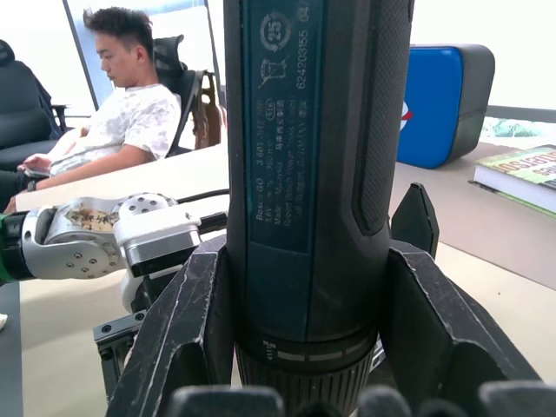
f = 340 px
The surface at (392, 129) is how far from the camera? Tell me briefly.
=> Roughly 6.4 cm.
Depth reading at the surface at (532, 290)? Tell me briefly.
=> The camera is 29.3 cm from the surface at (532, 290).
Taking depth into account, what's the distance between the surface at (228, 61) and the surface at (134, 263)? Tell me briefly.
=> Estimated: 14.4 cm.
